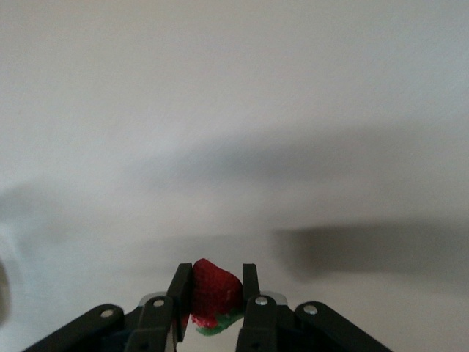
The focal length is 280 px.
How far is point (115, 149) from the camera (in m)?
0.253
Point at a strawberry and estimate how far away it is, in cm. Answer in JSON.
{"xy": [215, 295], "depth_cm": 14.2}
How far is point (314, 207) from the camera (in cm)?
18.0
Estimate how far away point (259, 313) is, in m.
0.110
